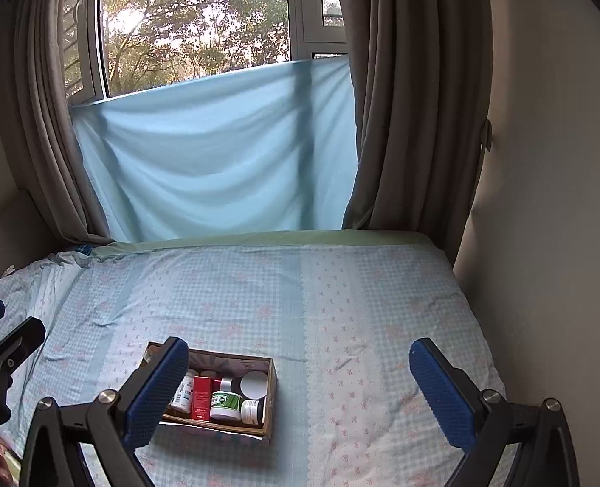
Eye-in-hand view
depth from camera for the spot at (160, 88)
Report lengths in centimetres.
81.4 cm from the camera.
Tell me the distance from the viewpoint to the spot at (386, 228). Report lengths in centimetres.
It's about 99.3 cm away.
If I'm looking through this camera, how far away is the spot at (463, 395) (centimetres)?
Looks like 6.5 cm.
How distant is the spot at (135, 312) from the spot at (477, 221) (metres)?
Straight line: 1.265 m.
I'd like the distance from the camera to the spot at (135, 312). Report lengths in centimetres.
Depth: 70.7 cm.
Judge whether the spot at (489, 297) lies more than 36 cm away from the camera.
Yep
